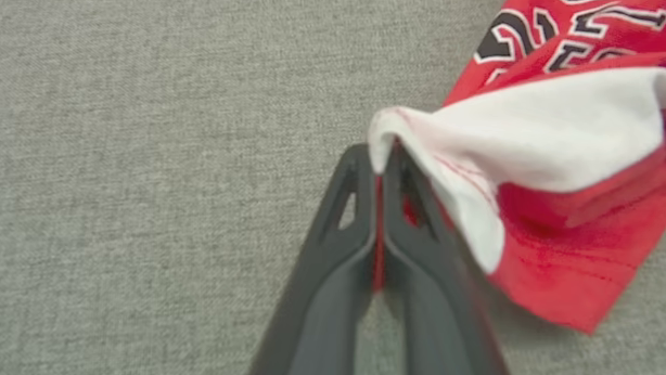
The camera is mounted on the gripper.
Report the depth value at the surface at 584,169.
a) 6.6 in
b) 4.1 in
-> b
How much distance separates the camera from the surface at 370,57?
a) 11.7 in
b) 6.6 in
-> b
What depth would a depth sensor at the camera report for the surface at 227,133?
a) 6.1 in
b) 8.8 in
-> a
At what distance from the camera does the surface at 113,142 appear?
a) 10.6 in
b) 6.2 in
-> b
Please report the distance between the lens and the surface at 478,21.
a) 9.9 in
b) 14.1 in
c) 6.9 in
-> c
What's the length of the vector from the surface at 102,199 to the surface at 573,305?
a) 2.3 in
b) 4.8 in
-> b
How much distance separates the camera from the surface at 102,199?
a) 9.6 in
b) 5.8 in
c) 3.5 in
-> b
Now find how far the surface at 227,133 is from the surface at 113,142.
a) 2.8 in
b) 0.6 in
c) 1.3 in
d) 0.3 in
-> c
